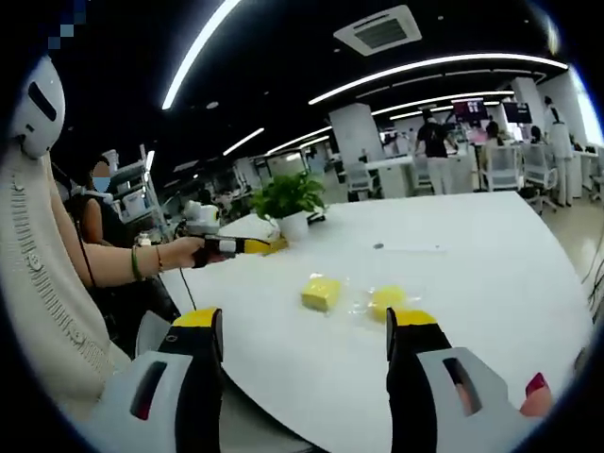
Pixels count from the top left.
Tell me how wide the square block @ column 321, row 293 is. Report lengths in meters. 0.089 meters
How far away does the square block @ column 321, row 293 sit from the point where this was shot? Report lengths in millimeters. 465 millimeters
